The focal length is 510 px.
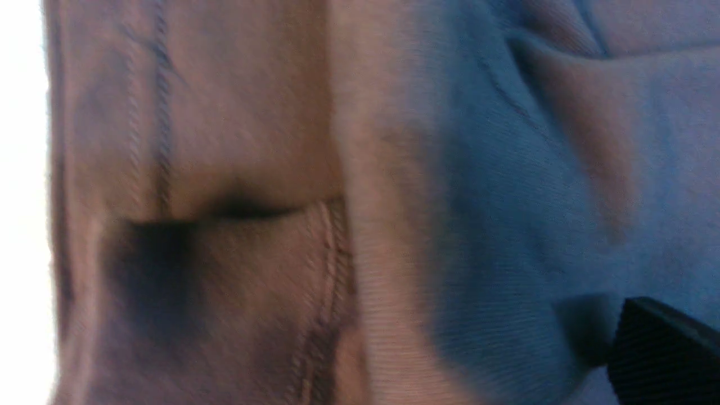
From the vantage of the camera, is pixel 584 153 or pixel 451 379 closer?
pixel 451 379

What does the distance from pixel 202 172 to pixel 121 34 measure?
3.6 cm

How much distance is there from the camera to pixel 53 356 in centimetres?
12.3

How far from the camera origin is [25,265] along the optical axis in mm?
120

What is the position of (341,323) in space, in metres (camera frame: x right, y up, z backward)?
(-0.005, -0.027, -0.119)

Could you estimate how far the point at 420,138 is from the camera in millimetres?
119

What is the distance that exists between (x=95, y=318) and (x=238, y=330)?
0.099 feet

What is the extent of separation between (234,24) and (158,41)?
0.018 metres

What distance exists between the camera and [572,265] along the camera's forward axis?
13.5 centimetres

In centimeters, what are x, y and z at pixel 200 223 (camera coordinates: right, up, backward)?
(-3.7, -0.3, -11.7)

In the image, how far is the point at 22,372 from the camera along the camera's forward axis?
12.3cm

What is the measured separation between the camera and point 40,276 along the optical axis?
0.397 feet

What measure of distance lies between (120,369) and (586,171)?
0.410 feet

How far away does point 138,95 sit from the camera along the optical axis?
0.117 metres

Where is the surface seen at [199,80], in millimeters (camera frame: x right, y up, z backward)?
(-38, 30, -118)

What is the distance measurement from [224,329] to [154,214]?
0.103 feet

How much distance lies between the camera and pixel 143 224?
11.2 centimetres

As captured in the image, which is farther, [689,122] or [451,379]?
[689,122]

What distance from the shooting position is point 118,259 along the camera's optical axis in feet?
0.360

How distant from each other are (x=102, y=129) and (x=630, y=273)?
0.138m
